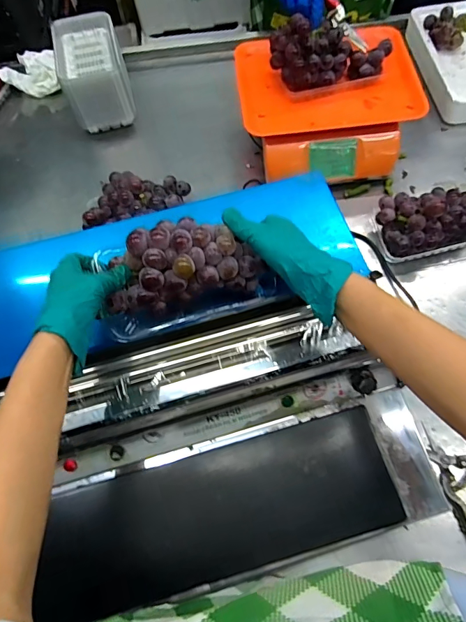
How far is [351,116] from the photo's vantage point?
2.311ft

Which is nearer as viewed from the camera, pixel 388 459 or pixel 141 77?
pixel 388 459

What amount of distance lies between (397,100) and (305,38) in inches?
7.38

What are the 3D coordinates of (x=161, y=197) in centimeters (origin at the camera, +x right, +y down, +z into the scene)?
(-12.1, -19.3, 71.9)

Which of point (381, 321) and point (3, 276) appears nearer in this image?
point (381, 321)

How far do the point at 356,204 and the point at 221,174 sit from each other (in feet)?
0.881

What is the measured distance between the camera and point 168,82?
0.973 m

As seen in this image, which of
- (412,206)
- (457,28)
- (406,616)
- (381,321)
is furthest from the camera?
(457,28)

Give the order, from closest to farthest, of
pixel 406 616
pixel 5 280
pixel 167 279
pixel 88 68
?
pixel 406 616 < pixel 167 279 < pixel 5 280 < pixel 88 68

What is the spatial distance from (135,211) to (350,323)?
0.464 metres

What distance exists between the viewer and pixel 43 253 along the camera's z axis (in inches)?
23.69

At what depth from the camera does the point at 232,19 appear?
156.9 centimetres

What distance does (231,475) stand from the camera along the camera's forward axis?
450 mm

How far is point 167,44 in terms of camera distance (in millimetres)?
1654

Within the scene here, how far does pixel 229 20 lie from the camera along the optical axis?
5.152 ft

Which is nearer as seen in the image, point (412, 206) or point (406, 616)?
point (406, 616)

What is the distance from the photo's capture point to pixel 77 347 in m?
0.366

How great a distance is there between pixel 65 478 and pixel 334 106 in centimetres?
68.5

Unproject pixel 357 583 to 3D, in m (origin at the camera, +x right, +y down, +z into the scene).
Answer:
(0.078, 0.171, 0.252)

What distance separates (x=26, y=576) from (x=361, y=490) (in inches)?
12.58

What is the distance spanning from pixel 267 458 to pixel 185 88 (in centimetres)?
86.0

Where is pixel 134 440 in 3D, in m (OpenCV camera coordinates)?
(-0.108, 0.144, 0.460)

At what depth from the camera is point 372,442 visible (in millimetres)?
454
